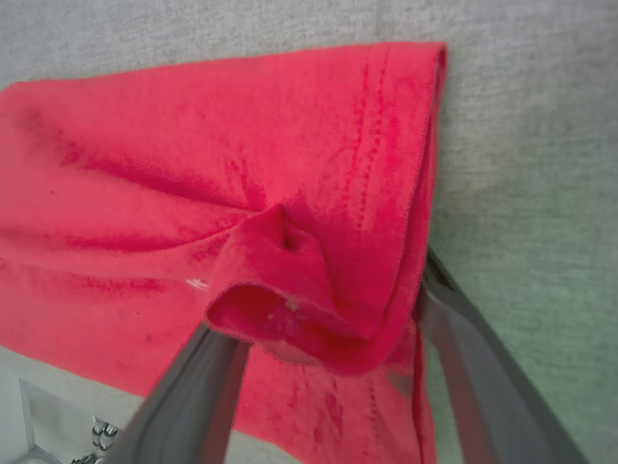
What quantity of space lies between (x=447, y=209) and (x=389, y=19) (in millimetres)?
55

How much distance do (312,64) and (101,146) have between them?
0.330 feet

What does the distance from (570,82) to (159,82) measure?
0.127 metres

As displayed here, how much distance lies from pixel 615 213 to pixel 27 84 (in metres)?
0.232

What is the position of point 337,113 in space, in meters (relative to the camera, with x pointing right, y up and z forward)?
(0.008, 0.034, 0.090)

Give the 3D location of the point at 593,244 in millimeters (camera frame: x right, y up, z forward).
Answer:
(72, -3, 72)

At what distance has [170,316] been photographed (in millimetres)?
146

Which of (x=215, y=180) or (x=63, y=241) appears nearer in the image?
(x=215, y=180)

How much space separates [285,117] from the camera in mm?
99

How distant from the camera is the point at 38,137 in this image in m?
0.152

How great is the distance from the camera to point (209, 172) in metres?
0.116

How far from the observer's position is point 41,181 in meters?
0.160

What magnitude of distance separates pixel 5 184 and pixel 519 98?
9.41 inches

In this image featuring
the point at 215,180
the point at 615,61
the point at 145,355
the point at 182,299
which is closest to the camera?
the point at 615,61

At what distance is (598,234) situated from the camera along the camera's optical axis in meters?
0.071

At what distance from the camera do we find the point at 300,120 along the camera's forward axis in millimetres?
96

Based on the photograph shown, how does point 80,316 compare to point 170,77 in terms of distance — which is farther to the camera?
point 80,316

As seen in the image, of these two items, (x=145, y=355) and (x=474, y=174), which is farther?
(x=145, y=355)

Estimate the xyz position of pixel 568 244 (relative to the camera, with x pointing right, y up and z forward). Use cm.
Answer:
(6.7, -0.3, 7.4)

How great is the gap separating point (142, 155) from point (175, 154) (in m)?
0.017

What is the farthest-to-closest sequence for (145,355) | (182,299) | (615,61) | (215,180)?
(145,355) → (182,299) → (215,180) → (615,61)

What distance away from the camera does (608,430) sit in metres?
0.078

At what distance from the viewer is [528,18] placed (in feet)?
0.229
